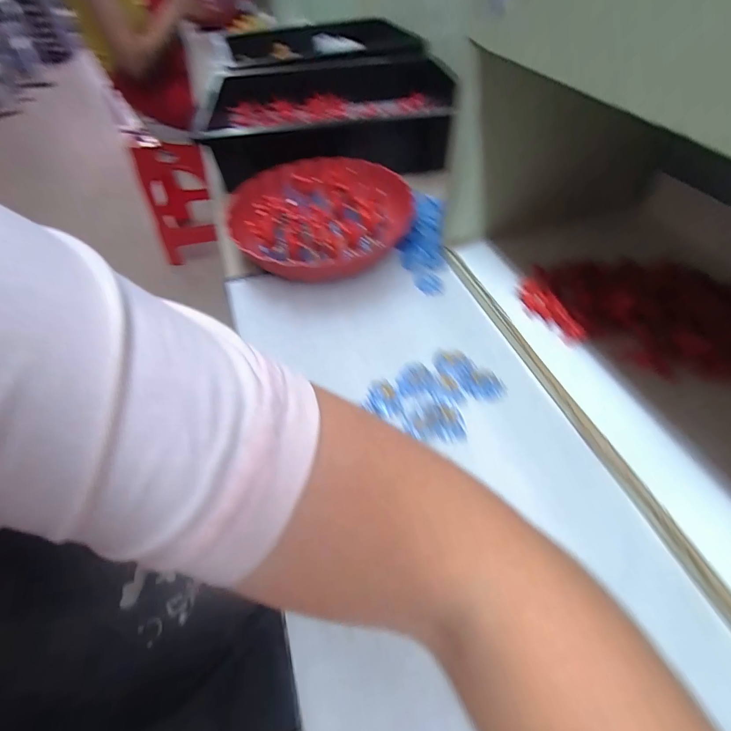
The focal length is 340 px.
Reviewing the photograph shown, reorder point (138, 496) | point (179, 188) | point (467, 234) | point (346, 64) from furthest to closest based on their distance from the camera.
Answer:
1. point (179, 188)
2. point (346, 64)
3. point (467, 234)
4. point (138, 496)

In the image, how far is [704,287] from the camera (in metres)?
0.340

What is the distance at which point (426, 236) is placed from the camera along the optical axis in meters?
0.452

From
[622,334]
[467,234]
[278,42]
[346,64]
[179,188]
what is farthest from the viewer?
[179,188]

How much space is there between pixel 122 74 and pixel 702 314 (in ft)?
5.436

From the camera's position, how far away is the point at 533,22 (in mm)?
244

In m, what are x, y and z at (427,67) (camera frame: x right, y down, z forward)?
(0.131, -0.634, 0.727)

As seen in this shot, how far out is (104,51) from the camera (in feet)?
3.644

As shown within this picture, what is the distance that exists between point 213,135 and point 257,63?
1.036 feet

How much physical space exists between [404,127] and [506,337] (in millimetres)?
388

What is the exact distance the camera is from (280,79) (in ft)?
2.255

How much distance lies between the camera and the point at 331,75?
2.201 feet

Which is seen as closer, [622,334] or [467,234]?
[622,334]

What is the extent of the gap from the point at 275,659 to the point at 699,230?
603 mm

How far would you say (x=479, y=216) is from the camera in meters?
0.419

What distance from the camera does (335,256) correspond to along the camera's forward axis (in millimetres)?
433

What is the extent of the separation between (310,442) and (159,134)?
168.1 cm

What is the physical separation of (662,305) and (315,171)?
45.8 cm

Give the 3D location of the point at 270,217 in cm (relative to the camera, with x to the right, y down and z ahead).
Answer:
(-12.4, -19.2, 44.5)

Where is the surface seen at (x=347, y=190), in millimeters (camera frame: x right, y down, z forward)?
(-27, -258, 505)

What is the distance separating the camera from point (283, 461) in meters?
0.101

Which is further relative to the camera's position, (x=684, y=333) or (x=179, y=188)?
(x=179, y=188)

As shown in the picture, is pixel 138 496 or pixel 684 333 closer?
pixel 138 496
